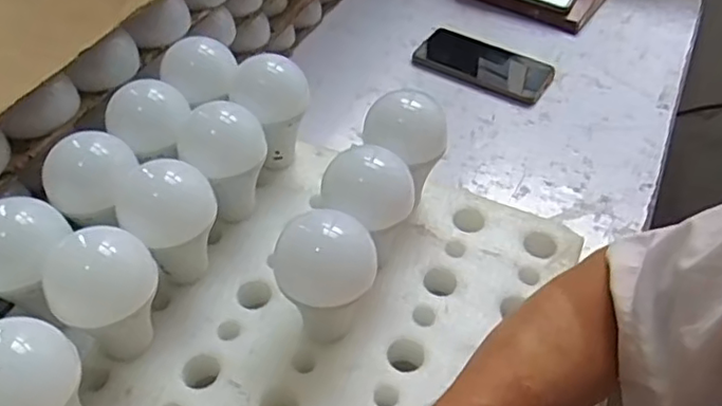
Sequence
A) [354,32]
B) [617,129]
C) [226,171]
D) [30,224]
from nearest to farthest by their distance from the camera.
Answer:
[30,224], [226,171], [617,129], [354,32]

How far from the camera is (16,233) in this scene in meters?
0.422

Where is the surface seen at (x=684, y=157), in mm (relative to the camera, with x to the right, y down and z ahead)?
(597, -85, 1205)

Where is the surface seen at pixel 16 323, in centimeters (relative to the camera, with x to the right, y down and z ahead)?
(-19.8, 6.9, 37.8)

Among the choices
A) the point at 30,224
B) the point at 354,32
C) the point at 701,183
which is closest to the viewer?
the point at 30,224

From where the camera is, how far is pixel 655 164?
0.702 meters

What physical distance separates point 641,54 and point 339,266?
61.3 centimetres

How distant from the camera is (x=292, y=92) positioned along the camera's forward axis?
0.539 m

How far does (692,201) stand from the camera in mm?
1299

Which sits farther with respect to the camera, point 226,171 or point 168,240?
point 226,171

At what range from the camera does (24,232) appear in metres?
0.423

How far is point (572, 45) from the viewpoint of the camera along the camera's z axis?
0.846m

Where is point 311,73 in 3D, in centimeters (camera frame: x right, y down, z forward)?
(-5.8, -15.3, 77.5)

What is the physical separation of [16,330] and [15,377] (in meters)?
0.030

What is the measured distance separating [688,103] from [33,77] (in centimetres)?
103.4

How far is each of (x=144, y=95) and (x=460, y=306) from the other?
0.295 meters

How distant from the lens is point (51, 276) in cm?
40.3

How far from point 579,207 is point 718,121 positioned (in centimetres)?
61.9

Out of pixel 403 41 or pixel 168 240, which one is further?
pixel 403 41

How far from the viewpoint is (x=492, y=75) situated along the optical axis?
2.910ft

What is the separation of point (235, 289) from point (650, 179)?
0.452 meters

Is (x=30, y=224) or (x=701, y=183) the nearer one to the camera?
(x=30, y=224)

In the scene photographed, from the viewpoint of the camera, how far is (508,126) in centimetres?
73.8
